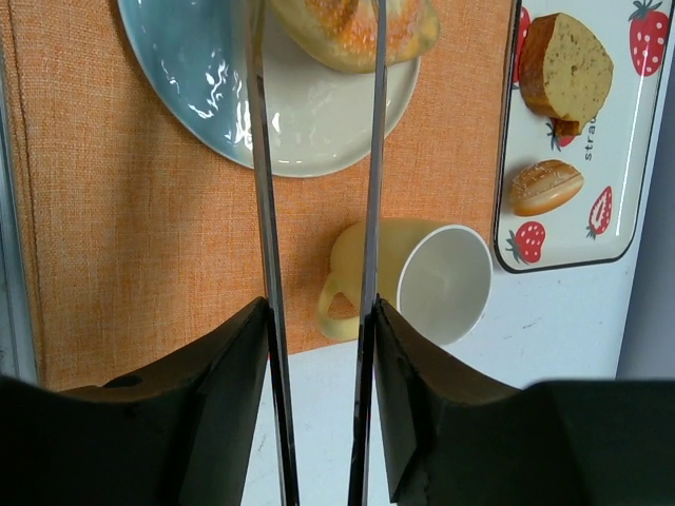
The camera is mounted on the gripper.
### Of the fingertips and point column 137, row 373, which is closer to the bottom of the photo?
point column 137, row 373

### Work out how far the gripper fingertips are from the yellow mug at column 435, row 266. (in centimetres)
approximately 16.4 centimetres

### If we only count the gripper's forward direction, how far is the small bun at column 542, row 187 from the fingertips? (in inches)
approximately 8.3 inches

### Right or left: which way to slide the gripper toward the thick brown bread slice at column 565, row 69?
right

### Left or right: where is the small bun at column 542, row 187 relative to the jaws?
right

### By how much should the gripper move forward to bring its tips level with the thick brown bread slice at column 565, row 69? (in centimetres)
approximately 31.1 centimetres

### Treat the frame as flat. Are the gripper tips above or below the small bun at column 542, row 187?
below

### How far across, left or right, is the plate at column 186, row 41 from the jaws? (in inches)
left 3.3 inches

